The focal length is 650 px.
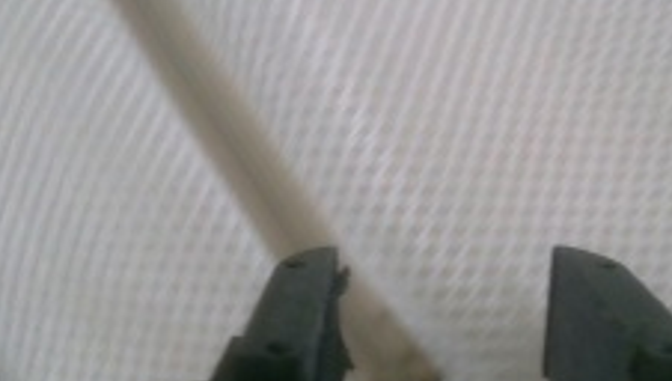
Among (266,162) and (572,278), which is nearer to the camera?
(572,278)

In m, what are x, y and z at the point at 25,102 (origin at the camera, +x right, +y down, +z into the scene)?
(-0.075, -0.021, 0.164)

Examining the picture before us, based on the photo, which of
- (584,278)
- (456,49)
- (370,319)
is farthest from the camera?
(456,49)

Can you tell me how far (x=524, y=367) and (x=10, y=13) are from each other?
0.490ft

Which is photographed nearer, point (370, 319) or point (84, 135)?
point (370, 319)

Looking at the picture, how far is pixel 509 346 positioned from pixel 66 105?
11.7 centimetres

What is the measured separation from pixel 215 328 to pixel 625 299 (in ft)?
0.26

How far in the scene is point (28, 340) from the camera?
15.4 cm

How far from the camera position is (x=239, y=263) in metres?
0.14

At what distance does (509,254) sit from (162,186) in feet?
0.26

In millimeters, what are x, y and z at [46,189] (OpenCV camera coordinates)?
(-68, 0, 158)

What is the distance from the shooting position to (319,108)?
0.15m

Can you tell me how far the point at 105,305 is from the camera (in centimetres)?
14.8

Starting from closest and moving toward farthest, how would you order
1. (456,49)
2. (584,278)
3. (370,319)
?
1. (584,278)
2. (370,319)
3. (456,49)

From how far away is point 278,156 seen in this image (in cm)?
15.5

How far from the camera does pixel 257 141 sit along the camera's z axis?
0.16 m

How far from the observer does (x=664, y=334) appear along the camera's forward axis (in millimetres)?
70

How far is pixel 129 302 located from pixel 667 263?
118 millimetres

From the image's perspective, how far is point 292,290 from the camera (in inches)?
3.50

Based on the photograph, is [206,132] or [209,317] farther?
[206,132]

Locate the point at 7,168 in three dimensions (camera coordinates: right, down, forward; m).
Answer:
(-0.078, -0.005, 0.161)

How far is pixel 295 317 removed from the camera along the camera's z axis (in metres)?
0.08

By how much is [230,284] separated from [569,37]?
0.10 m
